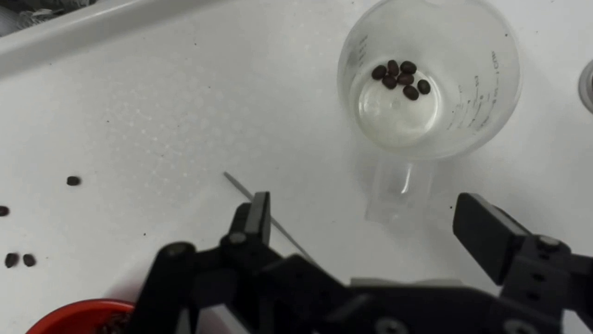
**what depth is the point at (x=556, y=225) at
(1) 9.1 inches
(2) 1.9 inches
(3) 4.2 inches
(4) 0.9 inches**
(1)

**I'm wondering how far the red bowl located at (x=70, y=314) is from the white tray located at (x=278, y=69).
(1) 4.9 inches
(2) 8.3 inches
(3) 1.7 inches
(4) 2.9 inches**
(2)

**Report the depth value at the white tray located at (x=278, y=69).
(1) 18.4 inches
(2) 9.8 inches**
(2)

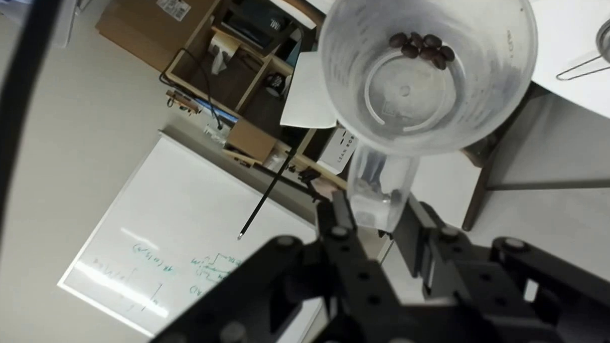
**what depth is the point at (x=275, y=247) at
(1) 17.8 inches
(2) 9.0 inches
(3) 4.6 inches**
(3)

**I'm wondering how far the point at (x=29, y=280) is from the point at (x=275, y=247).
(1) 44.8 inches
(2) 434.3 inches
(3) 203.7 inches
(4) 95.5 inches**
(4)

**Report the depth value at the point at (x=182, y=241).
(1) 80.6 inches
(2) 167.8 inches**
(1)

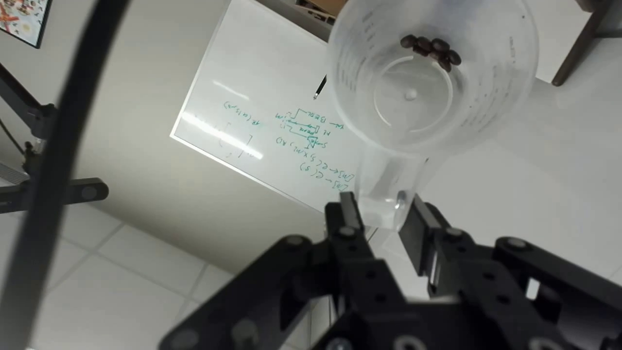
**what depth is the point at (x=274, y=46) at
(1) 144.9 inches
(2) 76.0 inches**
(2)

**I'm wondering how far the point at (x=274, y=46) is from the point at (x=233, y=251).
(1) 58.0 inches
(2) 194.1 inches
(3) 129.7 inches
(4) 86.7 inches**
(1)

**Report the depth value at the point at (x=321, y=134).
(1) 179.3 inches
(2) 83.0 inches**
(2)

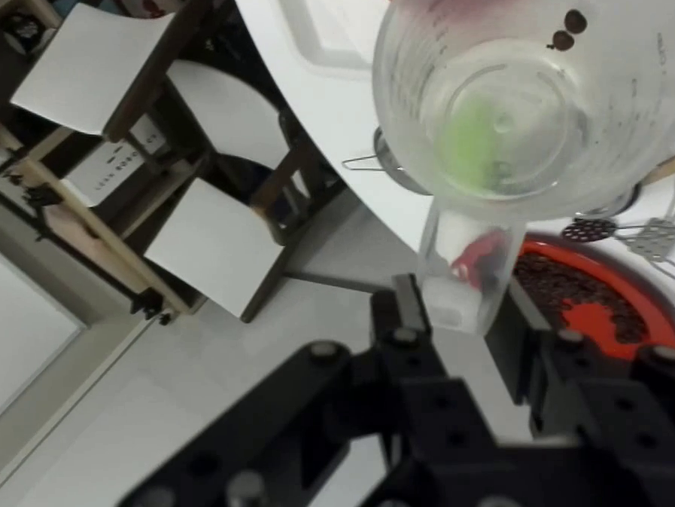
**what depth is the point at (x=568, y=470) at
(1) 3.6 inches
(2) 8.4 inches
(3) 5.5 inches**
(1)

**I'm wondering how far the point at (x=132, y=218) is from the point at (x=101, y=25).
(1) 90.2 inches
(2) 47.3 inches
(3) 13.0 inches
(4) 24.8 inches**
(4)

**Report the depth value at the point at (x=132, y=218).
(1) 139.0 inches
(2) 276.7 inches
(3) 69.8 inches
(4) 35.1 inches**
(3)

